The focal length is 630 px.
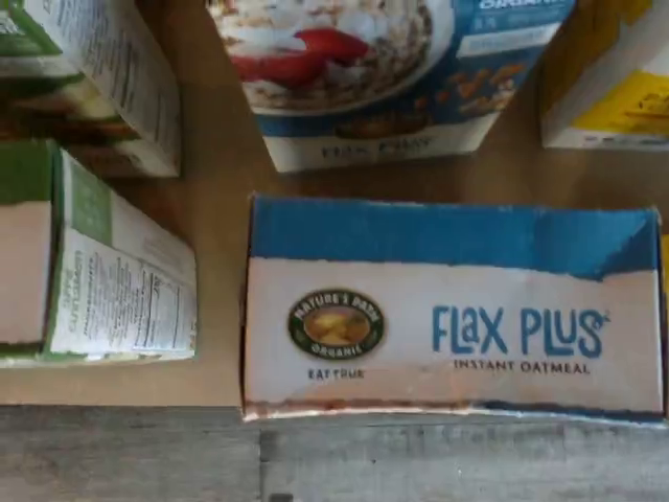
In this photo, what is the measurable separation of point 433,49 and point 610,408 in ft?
0.462

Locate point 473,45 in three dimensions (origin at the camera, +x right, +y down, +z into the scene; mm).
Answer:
(49, -81, 238)

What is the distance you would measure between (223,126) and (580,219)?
0.262 meters

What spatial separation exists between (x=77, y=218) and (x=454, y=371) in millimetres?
126

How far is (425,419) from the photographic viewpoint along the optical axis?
1.496 ft

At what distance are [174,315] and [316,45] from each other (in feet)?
0.524

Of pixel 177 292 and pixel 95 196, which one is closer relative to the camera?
pixel 95 196

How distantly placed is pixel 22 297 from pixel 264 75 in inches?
4.74

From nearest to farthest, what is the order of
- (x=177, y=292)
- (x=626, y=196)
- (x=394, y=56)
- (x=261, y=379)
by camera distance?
1. (x=261, y=379)
2. (x=394, y=56)
3. (x=177, y=292)
4. (x=626, y=196)

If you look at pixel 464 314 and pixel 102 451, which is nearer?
pixel 464 314

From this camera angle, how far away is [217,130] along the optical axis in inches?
15.55

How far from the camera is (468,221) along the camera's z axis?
0.627 ft

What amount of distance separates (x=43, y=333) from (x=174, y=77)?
9.43 inches

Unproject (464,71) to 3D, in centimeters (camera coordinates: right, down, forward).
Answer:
(5.0, -7.8, 26.0)

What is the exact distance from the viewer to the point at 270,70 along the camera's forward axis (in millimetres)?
240

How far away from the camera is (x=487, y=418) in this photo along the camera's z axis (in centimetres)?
45.7

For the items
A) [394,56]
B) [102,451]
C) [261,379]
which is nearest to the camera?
[261,379]

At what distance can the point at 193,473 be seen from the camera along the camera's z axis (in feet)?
1.478

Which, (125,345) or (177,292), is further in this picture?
(177,292)

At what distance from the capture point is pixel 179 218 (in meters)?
0.389

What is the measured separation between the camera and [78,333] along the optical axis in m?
0.201

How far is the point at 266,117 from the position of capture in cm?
29.0

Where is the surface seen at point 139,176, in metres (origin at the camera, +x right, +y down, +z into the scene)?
(-0.122, -0.052, 0.379)
